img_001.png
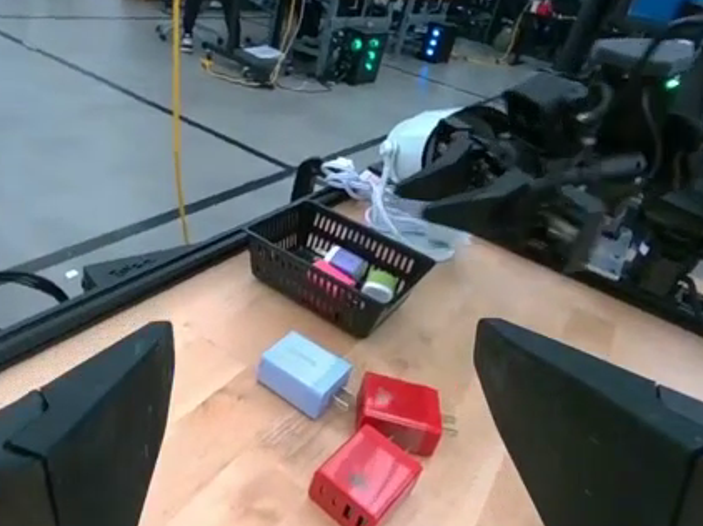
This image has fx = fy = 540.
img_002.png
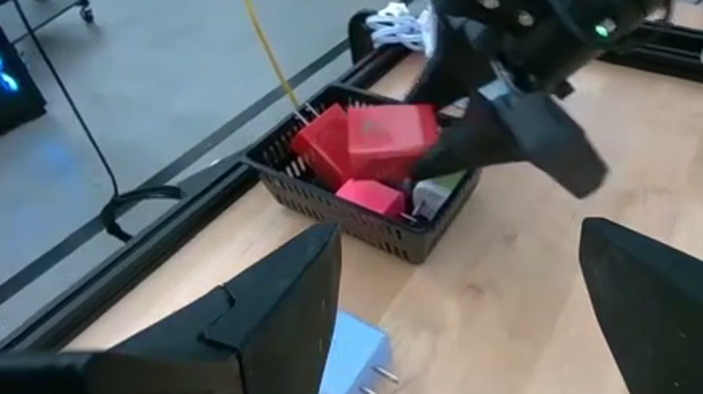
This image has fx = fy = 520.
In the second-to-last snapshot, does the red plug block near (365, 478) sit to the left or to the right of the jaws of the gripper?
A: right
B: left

A: right

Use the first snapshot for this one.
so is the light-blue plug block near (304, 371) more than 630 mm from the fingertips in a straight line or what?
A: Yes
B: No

B: No

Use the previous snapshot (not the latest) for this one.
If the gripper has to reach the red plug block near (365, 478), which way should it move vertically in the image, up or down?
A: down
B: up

A: down

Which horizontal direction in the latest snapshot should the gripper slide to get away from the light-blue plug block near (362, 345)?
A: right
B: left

A: right

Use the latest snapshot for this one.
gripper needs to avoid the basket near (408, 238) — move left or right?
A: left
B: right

B: right

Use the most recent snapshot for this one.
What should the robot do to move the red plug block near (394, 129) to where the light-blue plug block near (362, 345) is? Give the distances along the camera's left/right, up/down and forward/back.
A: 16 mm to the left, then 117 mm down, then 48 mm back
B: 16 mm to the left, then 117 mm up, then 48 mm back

A: 16 mm to the left, then 117 mm down, then 48 mm back

